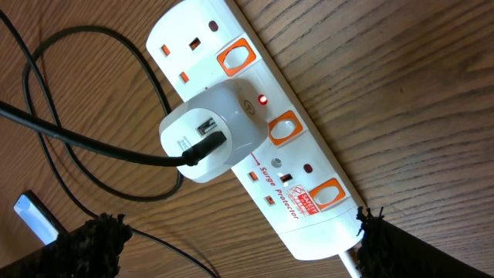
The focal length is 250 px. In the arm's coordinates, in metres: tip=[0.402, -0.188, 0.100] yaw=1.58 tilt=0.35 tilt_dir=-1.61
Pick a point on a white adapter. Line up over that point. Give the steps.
White adapter: at (244, 130)
Going straight down, the gripper lands at: (288, 144)
Error right in the image ≈ -0.019 m
Error up in the image ≈ 0.019 m
Image right, in the arm's axes = (cos(yaw), sin(yaw)) = (cos(1.58), sin(1.58)) = (-0.009, 1.000)
Image up, in the arm's axes = (-sin(yaw), cos(yaw)) = (-1.000, -0.009)
Move = error right * image right + error up * image up = -0.019 * (-0.009, 1.000) + 0.019 * (-1.000, -0.009) = (-0.019, -0.019) m
New position = tip + move = (0.402, -0.188) + (-0.019, -0.019) = (0.383, -0.207) m
Distance to move = sqrt((-0.019)^2 + (-0.019)^2) = 0.027 m
Lined up before moving (within 0.02 m)? 0.027 >= 0.02, so no
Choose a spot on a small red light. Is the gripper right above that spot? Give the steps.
Small red light: at (263, 100)
Going straight down, the gripper lands at: (288, 144)
Error right in the image ≈ -0.019 m
Error up in the image ≈ 0.028 m
Image right, in the arm's axes = (cos(yaw), sin(yaw)) = (cos(1.58), sin(1.58)) = (-0.009, 1.000)
Image up, in the arm's axes = (-sin(yaw), cos(yaw)) = (-1.000, -0.009)
Move = error right * image right + error up * image up = -0.019 * (-0.009, 1.000) + 0.028 * (-1.000, -0.009) = (-0.028, -0.019) m
New position = tip + move = (0.402, -0.188) + (-0.028, -0.019) = (0.374, -0.207) m
Distance to move = sqrt((-0.028)^2 + (-0.019)^2) = 0.034 m
Lined up (within 0.02 m)? 0.034 >= 0.02, so no
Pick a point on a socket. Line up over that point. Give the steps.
Socket: at (309, 192)
Going straight down, the gripper lands at: (288, 144)
Error right in the image ≈ 0.017 m
Error up in the image ≈ -0.033 m
Image right, in the arm's axes = (cos(yaw), sin(yaw)) = (cos(1.58), sin(1.58)) = (-0.009, 1.000)
Image up, in the arm's axes = (-sin(yaw), cos(yaw)) = (-1.000, -0.009)
Move = error right * image right + error up * image up = 0.017 * (-0.009, 1.000) + (-0.033) * (-1.000, -0.009) = (0.033, 0.017) m
New position = tip + move = (0.402, -0.188) + (0.033, 0.017) = (0.435, -0.171) m
Distance to move = sqrt(0.033^2 + 0.017^2) = 0.037 m
Lined up before moving (within 0.02 m)? 0.037 >= 0.02, so no
